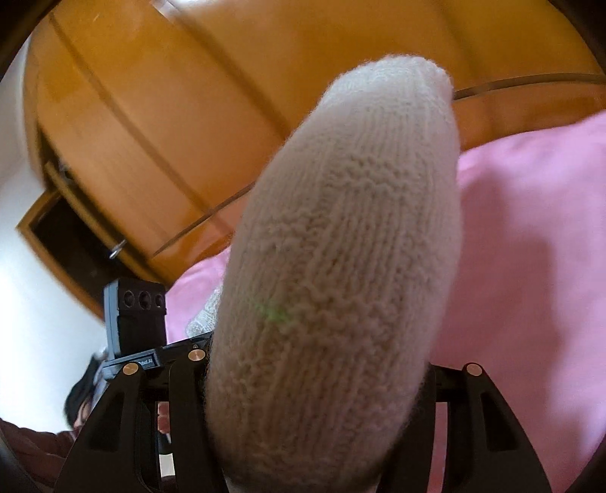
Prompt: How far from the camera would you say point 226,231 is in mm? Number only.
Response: 729

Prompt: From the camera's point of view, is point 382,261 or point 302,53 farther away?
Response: point 302,53

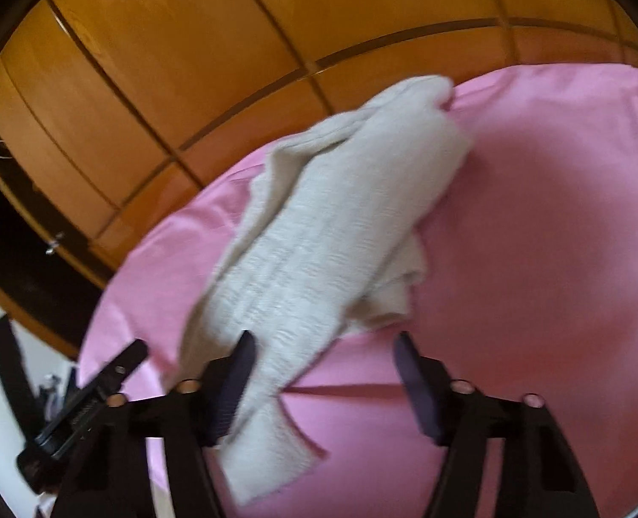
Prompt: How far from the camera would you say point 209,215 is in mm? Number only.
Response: 545

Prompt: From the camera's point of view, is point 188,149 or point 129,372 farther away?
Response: point 188,149

